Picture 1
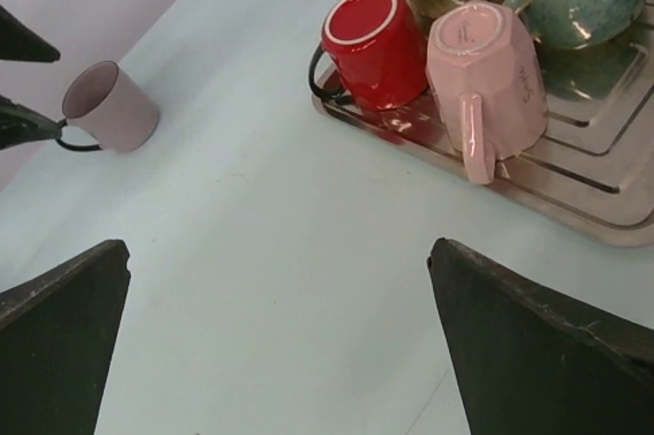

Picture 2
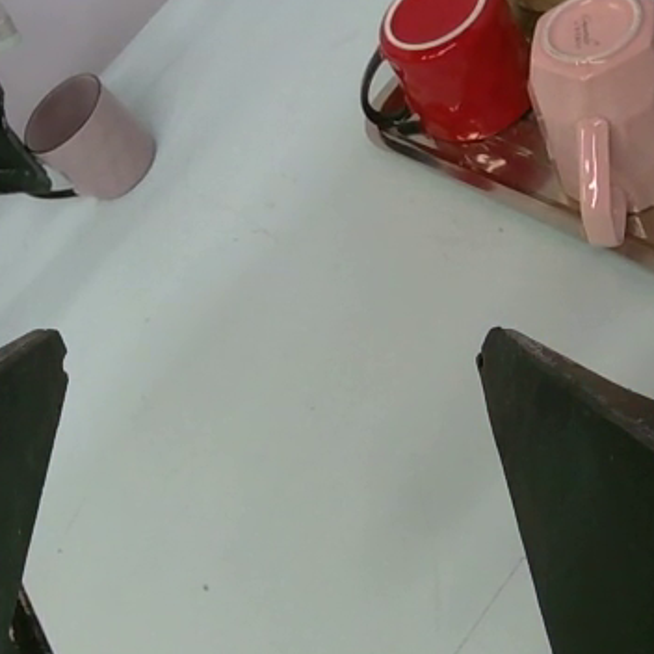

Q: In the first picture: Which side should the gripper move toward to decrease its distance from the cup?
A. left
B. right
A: B
